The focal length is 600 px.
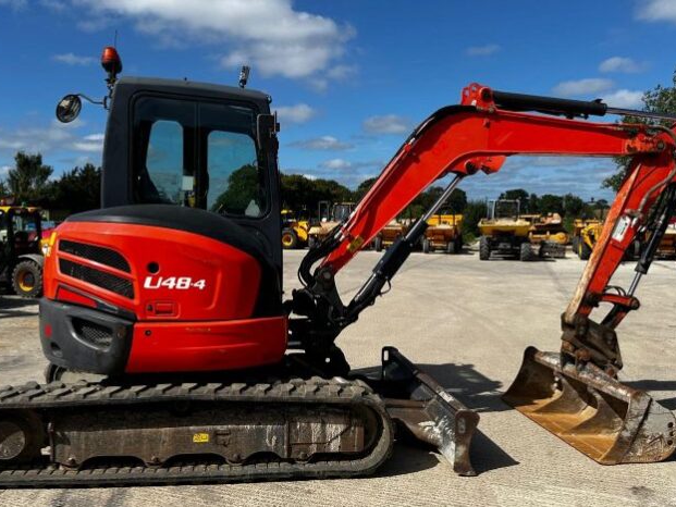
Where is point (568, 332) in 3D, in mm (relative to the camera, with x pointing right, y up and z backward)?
(2073, -710, -5488)

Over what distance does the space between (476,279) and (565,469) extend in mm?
13619

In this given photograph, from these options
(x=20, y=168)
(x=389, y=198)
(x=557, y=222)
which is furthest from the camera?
(x=20, y=168)

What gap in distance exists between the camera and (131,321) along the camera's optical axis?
3928 mm

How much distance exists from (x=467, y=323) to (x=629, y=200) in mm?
5343

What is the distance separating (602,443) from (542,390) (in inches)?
45.5

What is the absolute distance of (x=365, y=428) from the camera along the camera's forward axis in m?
4.31

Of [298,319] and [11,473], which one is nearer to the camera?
[11,473]

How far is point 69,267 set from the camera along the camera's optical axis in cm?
411

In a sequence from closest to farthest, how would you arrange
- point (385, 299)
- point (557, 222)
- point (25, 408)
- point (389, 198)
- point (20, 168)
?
point (25, 408)
point (389, 198)
point (385, 299)
point (557, 222)
point (20, 168)

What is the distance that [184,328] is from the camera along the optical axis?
3.95 meters

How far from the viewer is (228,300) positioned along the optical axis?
4017 mm

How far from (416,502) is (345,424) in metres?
0.68

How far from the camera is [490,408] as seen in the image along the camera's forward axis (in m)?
5.95

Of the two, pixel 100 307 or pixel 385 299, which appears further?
pixel 385 299

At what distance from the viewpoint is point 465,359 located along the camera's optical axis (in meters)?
7.99

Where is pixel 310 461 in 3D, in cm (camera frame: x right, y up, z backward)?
(-20, -148, -427)

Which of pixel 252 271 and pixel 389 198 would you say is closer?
pixel 252 271

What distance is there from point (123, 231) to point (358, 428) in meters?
2.10

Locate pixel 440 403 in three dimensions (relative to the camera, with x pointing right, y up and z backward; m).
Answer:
(0.79, -1.16, -4.67)

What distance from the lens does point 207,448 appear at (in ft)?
13.4

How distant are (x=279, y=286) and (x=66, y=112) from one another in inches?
81.3

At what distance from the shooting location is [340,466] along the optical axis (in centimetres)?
421
